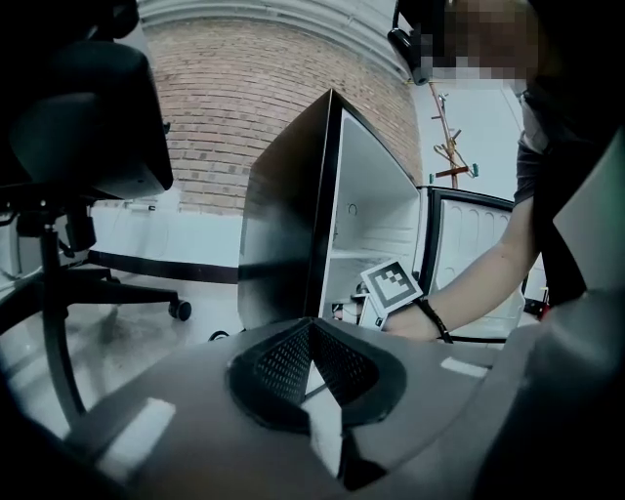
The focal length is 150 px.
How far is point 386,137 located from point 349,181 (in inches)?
45.68

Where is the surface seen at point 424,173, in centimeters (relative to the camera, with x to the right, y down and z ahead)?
(119.2, -78.3, 124.3)

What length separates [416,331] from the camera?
0.157m

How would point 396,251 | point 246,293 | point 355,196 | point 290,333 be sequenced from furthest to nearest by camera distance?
point 355,196 → point 396,251 → point 246,293 → point 290,333

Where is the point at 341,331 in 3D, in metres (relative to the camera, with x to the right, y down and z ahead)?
(0.018, 0.053, 0.083)

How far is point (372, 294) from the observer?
0.575ft

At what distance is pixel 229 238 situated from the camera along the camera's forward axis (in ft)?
2.314

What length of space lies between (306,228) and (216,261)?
705 mm

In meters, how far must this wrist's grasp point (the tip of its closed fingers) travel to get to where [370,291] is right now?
0.096

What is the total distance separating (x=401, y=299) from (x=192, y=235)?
0.865 metres

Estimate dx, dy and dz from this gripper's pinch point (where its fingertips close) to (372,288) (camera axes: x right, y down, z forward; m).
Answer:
(0.071, 0.000, 0.069)

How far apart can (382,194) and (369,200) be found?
0.062 m

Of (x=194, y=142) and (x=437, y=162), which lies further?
(x=437, y=162)

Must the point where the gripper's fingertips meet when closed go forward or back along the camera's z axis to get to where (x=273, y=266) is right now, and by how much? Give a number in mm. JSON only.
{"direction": "forward", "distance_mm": 100}

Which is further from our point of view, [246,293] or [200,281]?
[200,281]

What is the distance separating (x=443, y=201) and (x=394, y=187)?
160 mm

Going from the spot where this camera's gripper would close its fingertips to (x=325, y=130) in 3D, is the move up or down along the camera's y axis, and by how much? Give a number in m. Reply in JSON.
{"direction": "up", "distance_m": 0.184}

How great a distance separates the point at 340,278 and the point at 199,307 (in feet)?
1.722

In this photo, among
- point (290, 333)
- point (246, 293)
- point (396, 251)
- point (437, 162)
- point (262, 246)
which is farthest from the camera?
point (437, 162)

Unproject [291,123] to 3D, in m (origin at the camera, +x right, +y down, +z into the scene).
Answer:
(-0.034, -0.209, 0.205)

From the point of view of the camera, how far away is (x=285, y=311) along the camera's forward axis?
181 millimetres

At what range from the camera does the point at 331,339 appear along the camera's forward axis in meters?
0.082

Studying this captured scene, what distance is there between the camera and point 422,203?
369 mm

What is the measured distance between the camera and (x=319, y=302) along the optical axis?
6.14 inches

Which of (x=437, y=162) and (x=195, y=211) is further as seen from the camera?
(x=437, y=162)

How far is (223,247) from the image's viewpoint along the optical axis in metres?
0.688

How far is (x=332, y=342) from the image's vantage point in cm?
8.1
